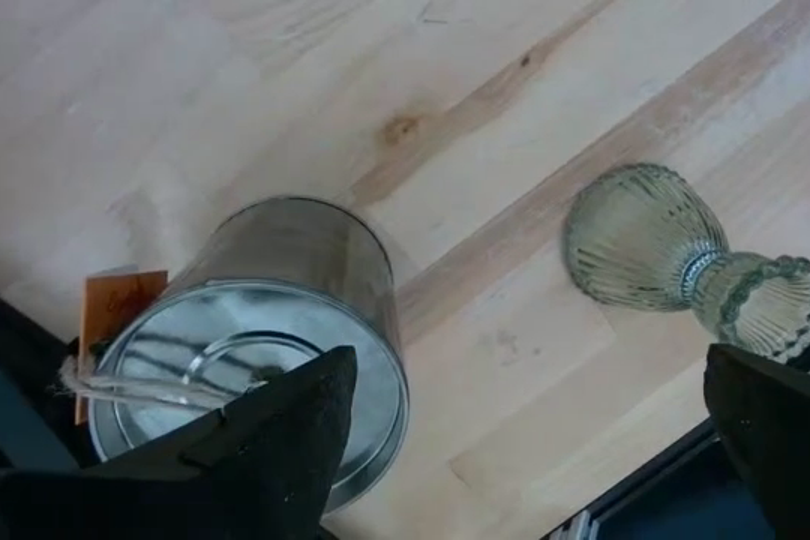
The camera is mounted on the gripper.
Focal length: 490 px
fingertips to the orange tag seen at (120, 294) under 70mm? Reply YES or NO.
NO

